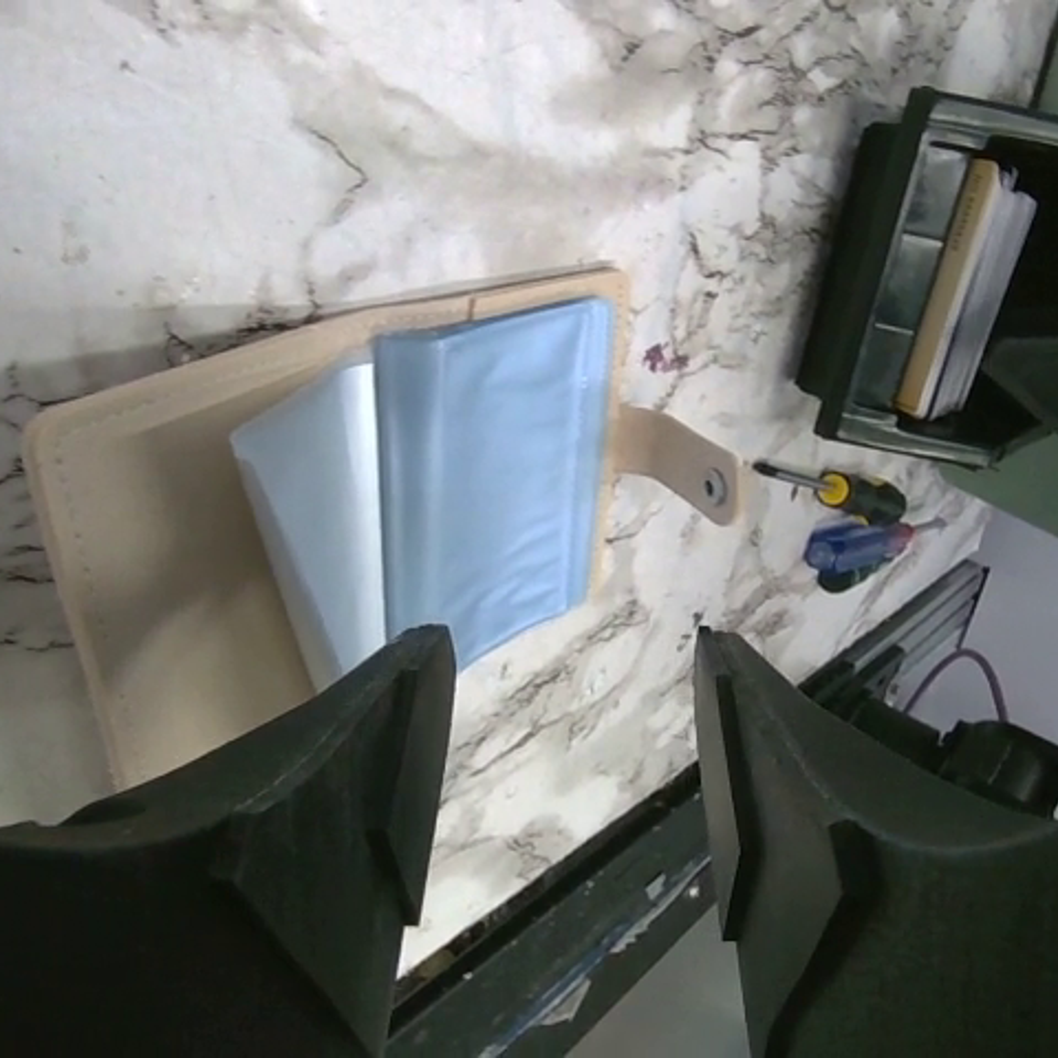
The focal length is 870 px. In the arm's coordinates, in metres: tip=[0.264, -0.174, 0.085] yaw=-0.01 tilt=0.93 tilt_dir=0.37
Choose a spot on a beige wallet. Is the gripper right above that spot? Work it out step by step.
Beige wallet: pixel (179, 627)
Where the gripper would land: (331, 521)
Offset right in the image ≈ -0.034 m
Offset up in the image ≈ -0.010 m
Image right, in the arm's axes = (cos(yaw), sin(yaw)) = (cos(-0.01), sin(-0.01)) = (1.000, -0.010)
Image up, in the arm's axes = (-sin(yaw), cos(yaw)) = (0.010, 1.000)
Move = offset right × image right + offset up × image up = -0.034 × (1.000, -0.010) + (-0.010) × (0.010, 1.000) = (-0.034, -0.010) m
Goal = tip + move = (0.264, -0.174) + (-0.034, -0.010) = (0.230, -0.184) m
Distance to move = √((-0.034)² + (-0.010)²) = 0.035 m
Lined up (within 0.02 m)? 0.035 ≥ 0.02, so no
